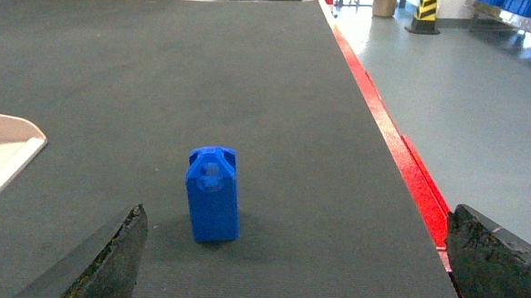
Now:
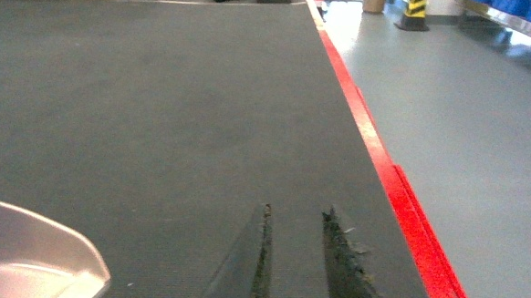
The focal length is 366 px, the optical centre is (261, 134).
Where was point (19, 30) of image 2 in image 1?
[44, 24]
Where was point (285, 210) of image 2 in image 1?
[297, 169]
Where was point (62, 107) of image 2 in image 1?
[87, 86]
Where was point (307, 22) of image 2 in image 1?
[318, 16]
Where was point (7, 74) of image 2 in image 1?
[35, 60]
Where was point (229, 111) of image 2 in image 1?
[244, 90]
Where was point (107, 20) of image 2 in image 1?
[125, 15]
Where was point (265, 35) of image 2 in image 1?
[278, 27]
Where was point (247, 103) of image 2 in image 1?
[261, 84]
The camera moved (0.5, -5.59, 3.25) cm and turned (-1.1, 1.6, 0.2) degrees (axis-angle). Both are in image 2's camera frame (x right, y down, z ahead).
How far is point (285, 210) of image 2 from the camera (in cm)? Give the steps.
Same point in image 1: (297, 169)
Lens distortion: small
Without the rotation = (297, 169) rotated by (1.1, -1.6, -0.2) degrees = (287, 162)
Disparity in y = 162 − 210 = -48 px
Pixels from centre = 162 − 134 = 28 px
Depth = (focal length × move down − pixels from centre × move ahead) ÷ disparity = (366 × (-5.59) − 28 × 3.25) ÷ (-48) = (-2045.94 − 91) ÷ (-48) = -2136.94 ÷ (-48) = 44.5 cm
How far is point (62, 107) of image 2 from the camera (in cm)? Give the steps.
Same point in image 1: (87, 86)
Lens distortion: small
Without the rotation = (87, 86) rotated by (1.1, -1.6, -0.2) degrees = (74, 79)
Disparity in y = 79 − 107 = -28 px
Pixels from centre = 79 − 134 = -55 px
Depth = (focal length × move down − pixels from centre × move ahead) ÷ disparity = (366 × (-5.59) − (-55) × 3.25) ÷ (-28) = (-2045.94 − (-178.75)) ÷ (-28) = -1867.19 ÷ (-28) = 66.7 cm
